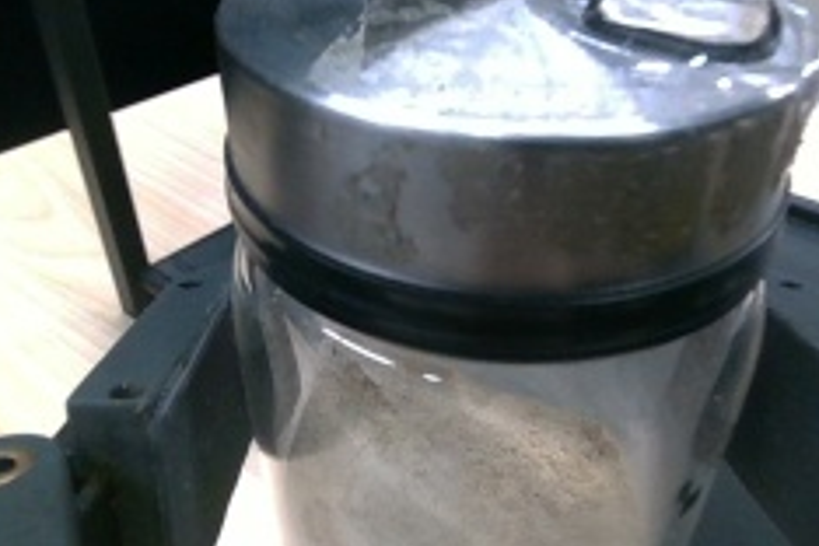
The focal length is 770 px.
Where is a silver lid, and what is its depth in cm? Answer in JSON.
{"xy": [523, 89], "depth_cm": 5.2}
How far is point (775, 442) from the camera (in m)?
0.083
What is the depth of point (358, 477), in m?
0.067
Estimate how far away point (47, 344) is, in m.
0.241
